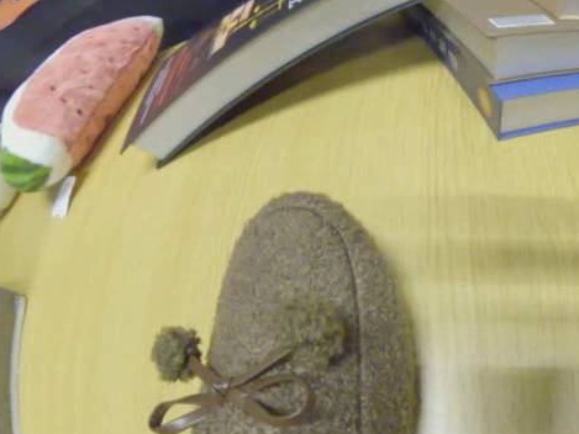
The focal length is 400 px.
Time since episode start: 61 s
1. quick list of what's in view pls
brown slipper, plush watermelon slice, several books
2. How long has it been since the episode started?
It has been 61 s since the episode started.
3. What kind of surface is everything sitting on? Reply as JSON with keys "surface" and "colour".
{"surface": "wood-grain tabletop", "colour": "light yellow"}
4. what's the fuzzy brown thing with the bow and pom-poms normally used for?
It looks like a slipper, which is worn on the foot to keep it warm.
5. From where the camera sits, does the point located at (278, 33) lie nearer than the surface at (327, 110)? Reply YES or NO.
YES.
